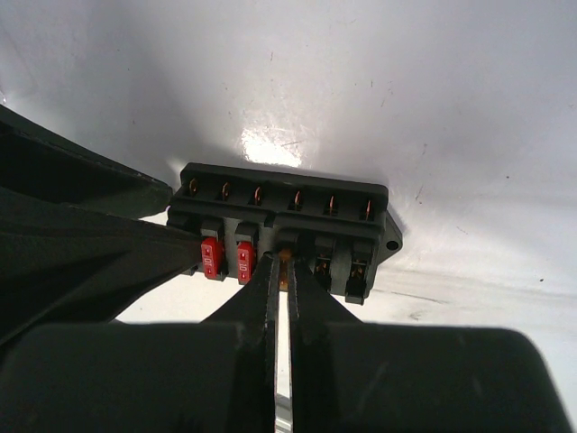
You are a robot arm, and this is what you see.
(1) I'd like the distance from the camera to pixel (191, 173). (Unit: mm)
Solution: 162mm, roughly.
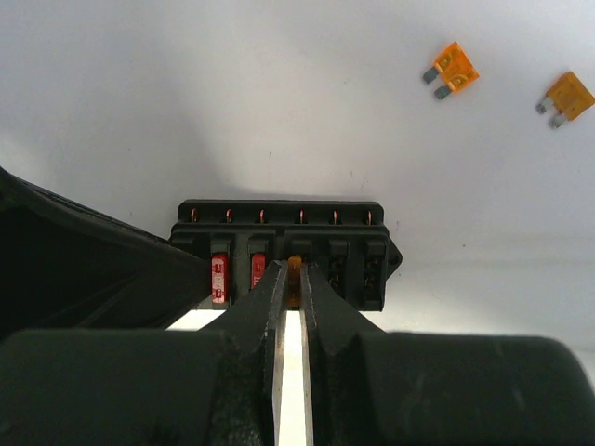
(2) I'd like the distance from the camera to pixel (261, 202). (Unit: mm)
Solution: 167mm, roughly.
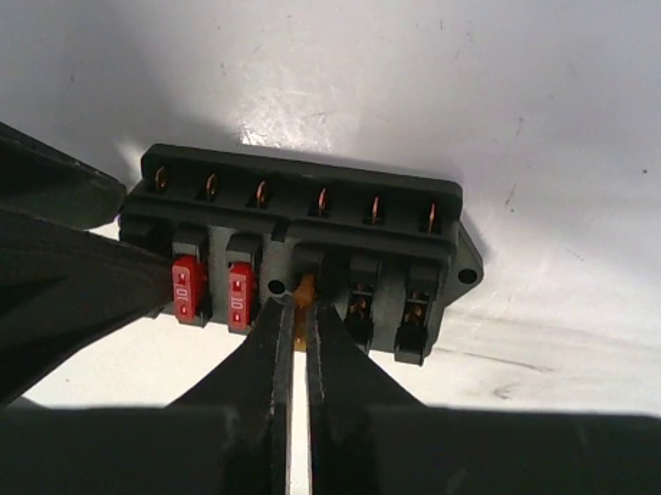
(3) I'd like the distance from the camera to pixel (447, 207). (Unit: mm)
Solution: 159mm, roughly.
